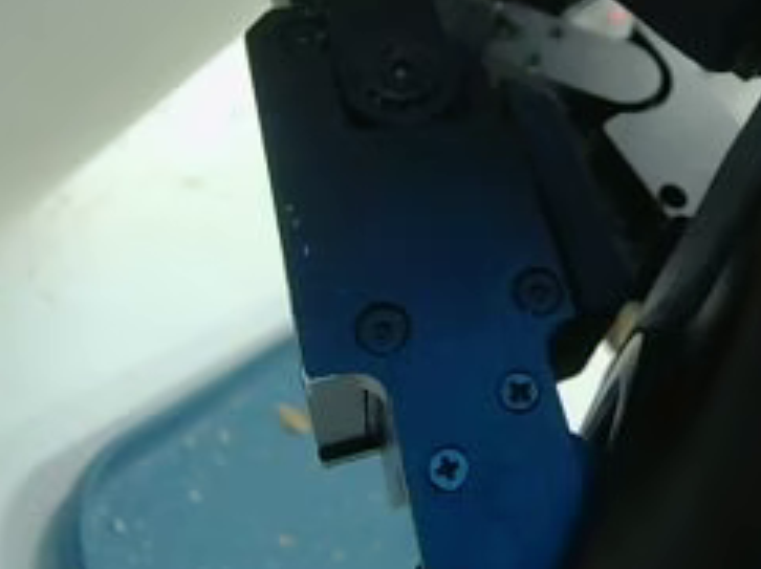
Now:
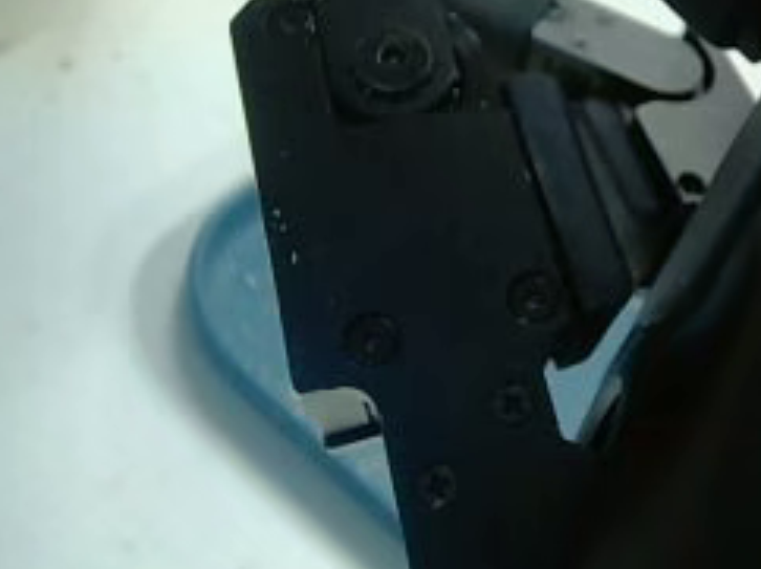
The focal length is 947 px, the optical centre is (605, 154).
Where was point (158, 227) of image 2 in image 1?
[40, 455]
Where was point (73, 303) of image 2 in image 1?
out of view
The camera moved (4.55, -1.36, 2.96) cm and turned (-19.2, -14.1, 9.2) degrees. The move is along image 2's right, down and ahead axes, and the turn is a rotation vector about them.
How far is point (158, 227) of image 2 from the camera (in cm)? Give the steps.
Match in image 1: (40, 455)
Lens distortion: small
Corrected for the turn = (40, 455) rotated by (19.2, 14.1, -9.2) degrees = (364, 171)
Shift in x = 364 - 158 = 206 px
Pixels from centre = 364 - 605 = -241 px
Depth = (focal length * move right - pixels from centre * move ahead) / shift = (947 * 4.55 - (-241) * 2.96) / 206 = (4308.85 - (-713.36)) / 206 = 5022.21 / 206 = 24.4 cm
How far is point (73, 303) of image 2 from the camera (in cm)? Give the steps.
Match in image 1: out of view, so can't triangulate
Estimated depth: about 21.9 cm
